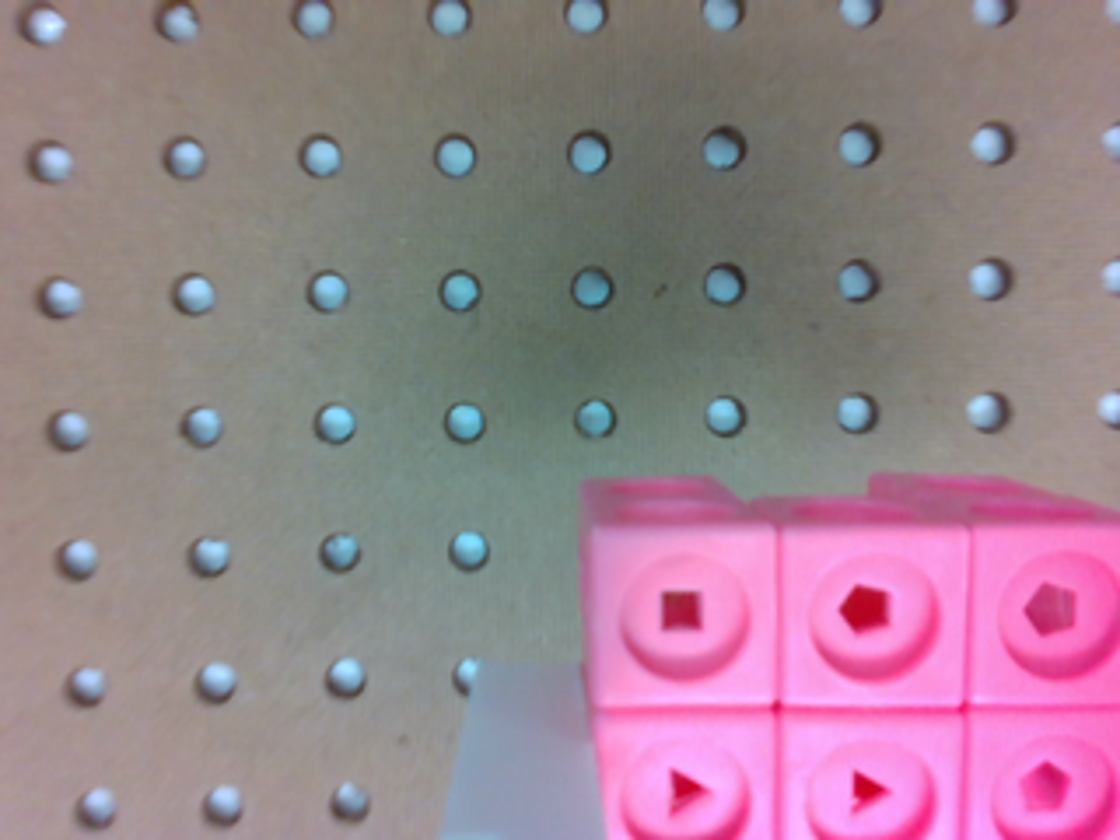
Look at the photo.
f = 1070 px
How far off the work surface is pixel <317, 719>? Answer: It's 0.0 cm up.
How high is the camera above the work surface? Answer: The camera is at 20.6 cm.
